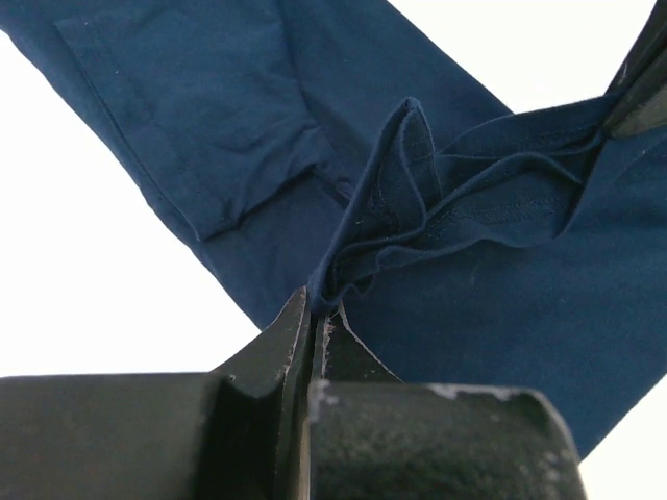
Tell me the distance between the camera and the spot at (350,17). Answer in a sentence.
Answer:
The spot at (350,17) has a depth from the camera of 27.0cm.
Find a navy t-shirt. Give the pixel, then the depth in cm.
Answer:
(500,271), 22.0cm
